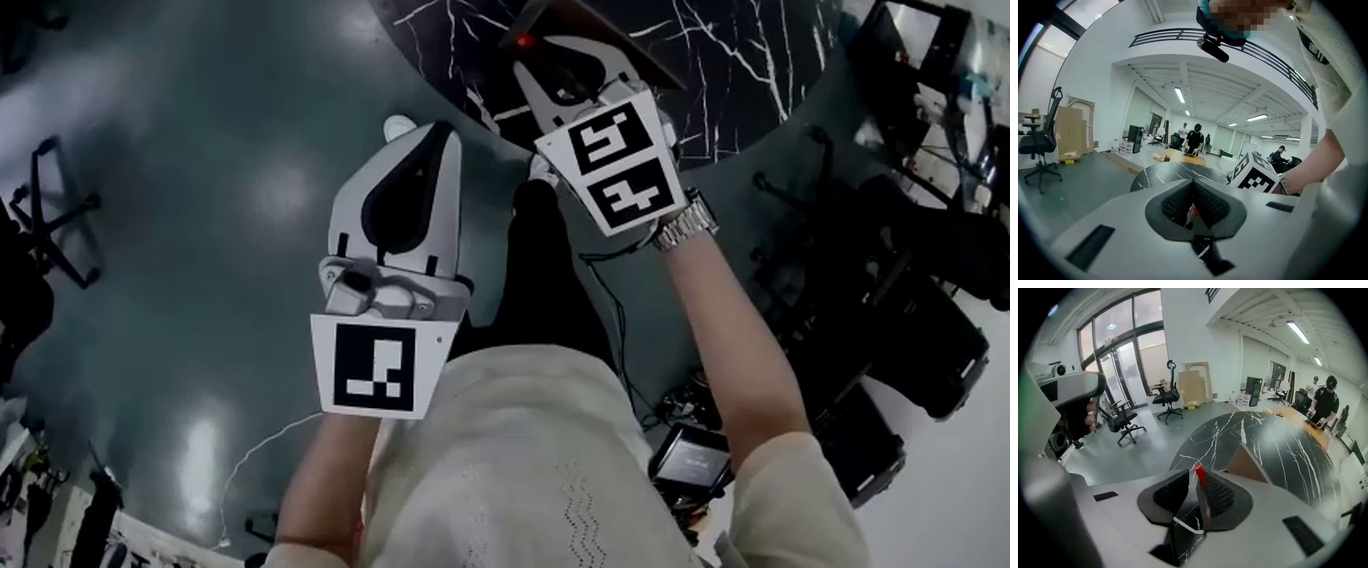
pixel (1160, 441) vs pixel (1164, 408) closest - pixel (1160, 441)
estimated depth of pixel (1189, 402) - 2.54 m
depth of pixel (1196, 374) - 2.26 m
